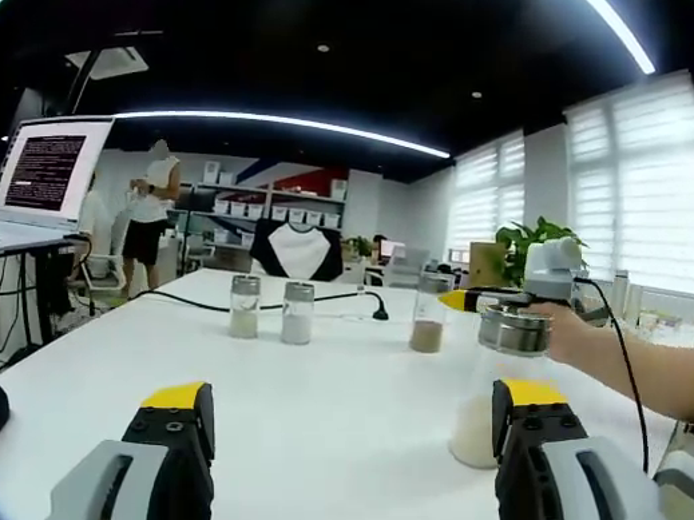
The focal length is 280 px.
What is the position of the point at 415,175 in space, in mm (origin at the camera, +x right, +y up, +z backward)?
(1346, 1676, -5313)

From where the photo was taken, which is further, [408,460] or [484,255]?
[484,255]

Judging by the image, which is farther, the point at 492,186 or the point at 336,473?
the point at 492,186

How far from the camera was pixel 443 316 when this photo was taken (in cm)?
42.8

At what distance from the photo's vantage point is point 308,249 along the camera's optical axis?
139.7 centimetres

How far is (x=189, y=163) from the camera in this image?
14.943 ft

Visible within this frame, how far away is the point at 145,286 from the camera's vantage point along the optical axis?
8.538 ft

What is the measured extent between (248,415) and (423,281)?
0.326 m

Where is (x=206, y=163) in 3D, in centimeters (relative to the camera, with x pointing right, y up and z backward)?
(-262.3, 179.0, -457.4)

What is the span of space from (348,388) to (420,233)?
195.36 inches

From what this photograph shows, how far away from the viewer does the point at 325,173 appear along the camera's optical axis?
5.174 m

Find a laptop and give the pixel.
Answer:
(46, 179)

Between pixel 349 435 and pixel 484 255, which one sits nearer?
pixel 349 435

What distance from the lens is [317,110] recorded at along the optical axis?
11.219ft

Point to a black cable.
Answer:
[381,312]

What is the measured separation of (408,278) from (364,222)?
2.568 meters

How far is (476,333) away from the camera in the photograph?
57.4 cm

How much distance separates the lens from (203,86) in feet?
8.944

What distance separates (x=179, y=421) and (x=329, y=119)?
4.169 metres
